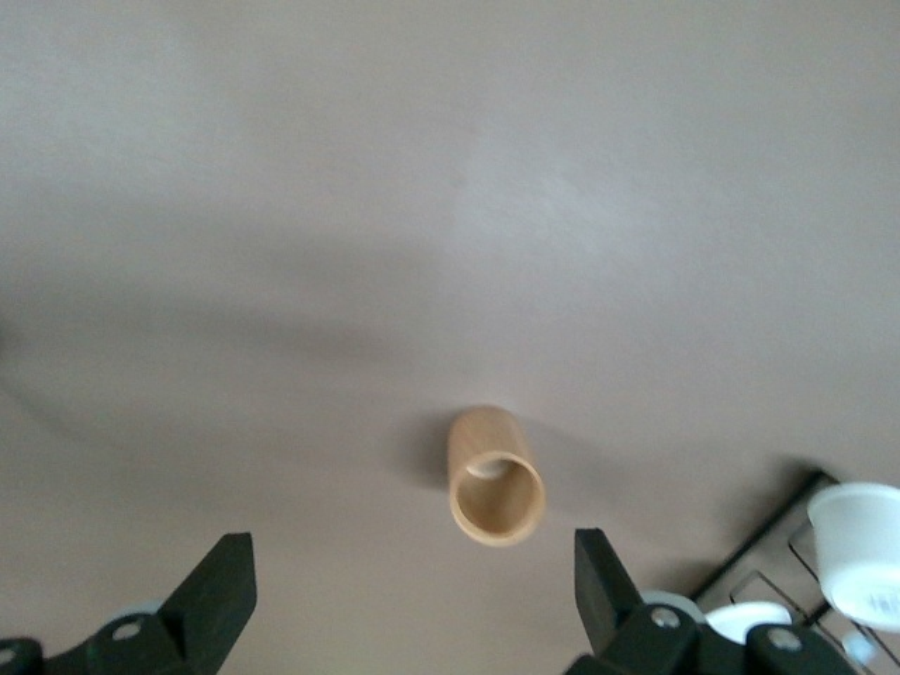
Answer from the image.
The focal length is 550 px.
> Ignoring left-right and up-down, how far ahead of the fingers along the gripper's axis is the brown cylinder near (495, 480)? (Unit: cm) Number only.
36.5
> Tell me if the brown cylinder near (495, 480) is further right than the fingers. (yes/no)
Yes
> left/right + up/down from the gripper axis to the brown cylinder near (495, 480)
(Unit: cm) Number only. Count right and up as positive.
(5.6, -12.3)
